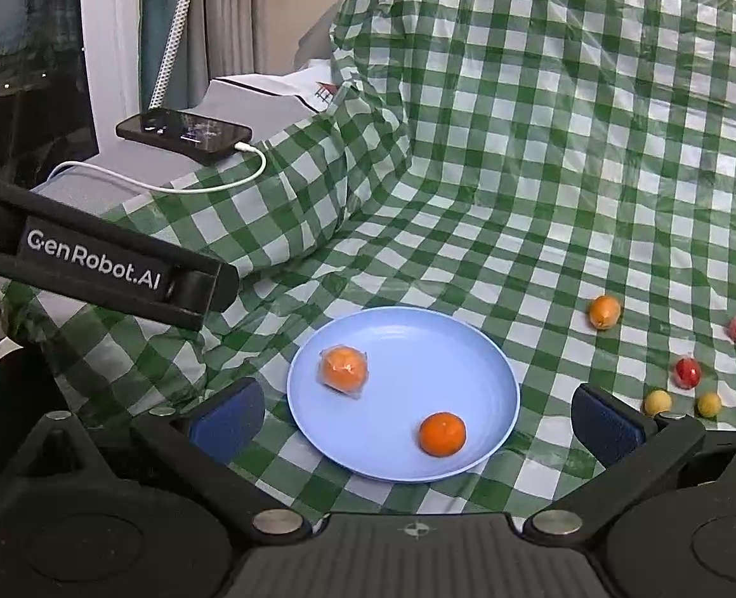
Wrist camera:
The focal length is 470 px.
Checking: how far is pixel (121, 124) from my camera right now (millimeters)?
480 millimeters
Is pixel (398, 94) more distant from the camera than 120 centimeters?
No
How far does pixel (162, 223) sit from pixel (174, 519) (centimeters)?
39.3 centimeters
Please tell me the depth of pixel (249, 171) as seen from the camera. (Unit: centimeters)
48.1 centimeters
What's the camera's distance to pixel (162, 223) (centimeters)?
40.2 centimeters
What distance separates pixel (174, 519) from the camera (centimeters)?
5.7 centimeters
